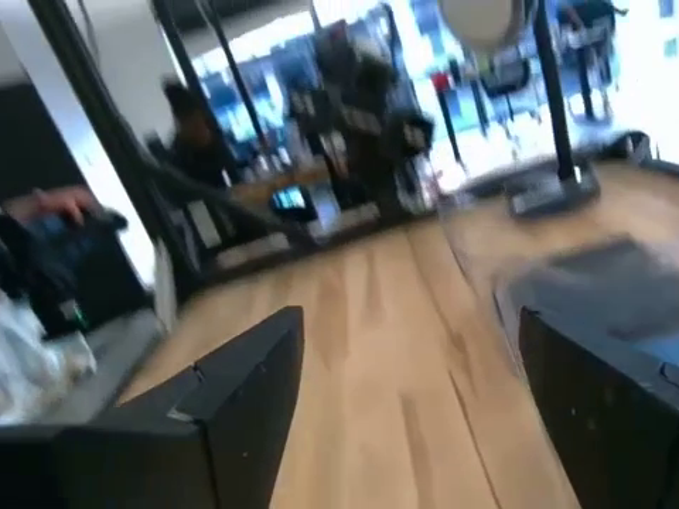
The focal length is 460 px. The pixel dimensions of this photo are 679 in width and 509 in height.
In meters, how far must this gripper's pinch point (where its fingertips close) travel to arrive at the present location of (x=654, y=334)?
0.318

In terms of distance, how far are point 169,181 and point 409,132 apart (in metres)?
0.387

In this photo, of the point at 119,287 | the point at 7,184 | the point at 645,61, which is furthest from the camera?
the point at 645,61

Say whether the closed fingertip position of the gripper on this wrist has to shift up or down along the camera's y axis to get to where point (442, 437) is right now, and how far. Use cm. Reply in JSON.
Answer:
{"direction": "down", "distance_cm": 11.1}

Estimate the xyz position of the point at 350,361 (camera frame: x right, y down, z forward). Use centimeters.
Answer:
(1.1, 10.6, 45.9)

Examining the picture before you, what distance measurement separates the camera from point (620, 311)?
0.372 m

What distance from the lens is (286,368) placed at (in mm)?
94

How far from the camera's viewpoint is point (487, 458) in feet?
0.955

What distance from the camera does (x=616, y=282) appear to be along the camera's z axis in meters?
0.413

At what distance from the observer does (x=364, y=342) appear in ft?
1.578

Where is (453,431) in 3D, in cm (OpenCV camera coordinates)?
(8.2, 12.7, 32.4)

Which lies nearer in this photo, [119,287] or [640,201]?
[640,201]

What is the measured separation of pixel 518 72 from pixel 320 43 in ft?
12.062

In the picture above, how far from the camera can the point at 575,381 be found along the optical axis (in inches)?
3.14

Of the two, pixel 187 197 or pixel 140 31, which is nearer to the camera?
pixel 187 197

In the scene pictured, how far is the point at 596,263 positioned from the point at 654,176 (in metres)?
0.255

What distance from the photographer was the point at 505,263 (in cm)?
52.6

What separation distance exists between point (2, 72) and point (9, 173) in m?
0.595

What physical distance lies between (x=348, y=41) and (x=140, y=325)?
1.744 ft

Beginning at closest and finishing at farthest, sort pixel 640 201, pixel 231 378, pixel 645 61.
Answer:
pixel 231 378 → pixel 640 201 → pixel 645 61

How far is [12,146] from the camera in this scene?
3010 mm

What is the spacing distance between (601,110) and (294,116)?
4.442m

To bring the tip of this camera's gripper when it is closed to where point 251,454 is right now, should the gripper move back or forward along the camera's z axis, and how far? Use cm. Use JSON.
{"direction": "back", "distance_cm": 3.2}

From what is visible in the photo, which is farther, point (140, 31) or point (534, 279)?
point (140, 31)

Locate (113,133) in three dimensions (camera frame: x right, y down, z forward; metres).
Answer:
(-0.331, -0.179, 0.710)

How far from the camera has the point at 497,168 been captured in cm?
80.9

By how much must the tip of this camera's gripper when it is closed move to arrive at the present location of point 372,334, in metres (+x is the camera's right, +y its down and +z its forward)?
(0.016, 0.066, 0.383)
